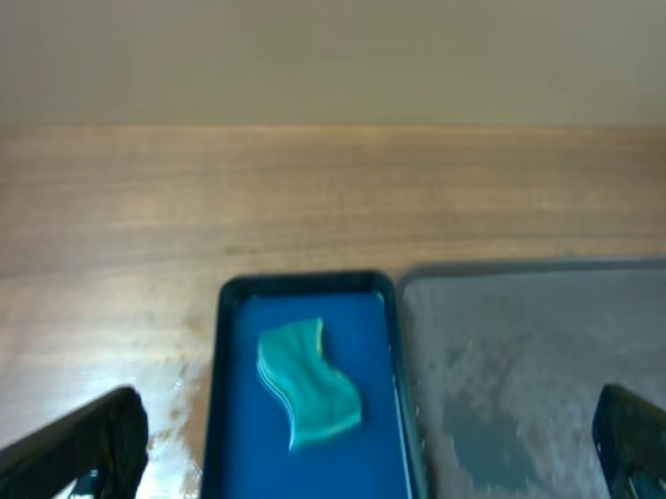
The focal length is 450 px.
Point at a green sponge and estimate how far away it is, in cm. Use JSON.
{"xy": [317, 394], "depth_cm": 42.6}
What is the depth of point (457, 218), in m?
0.607
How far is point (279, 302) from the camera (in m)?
0.509
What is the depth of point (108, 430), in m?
0.082
